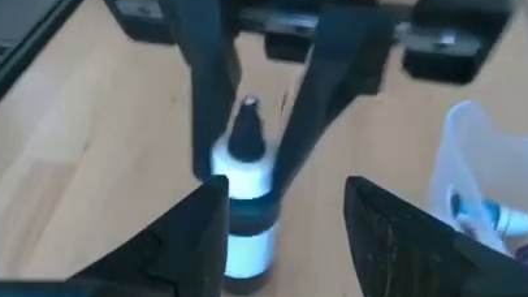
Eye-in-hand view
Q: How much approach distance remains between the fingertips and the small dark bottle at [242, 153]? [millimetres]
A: Around 50 millimetres to go.
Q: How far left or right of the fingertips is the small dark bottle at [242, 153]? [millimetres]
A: Roughly 14 millimetres to the left.
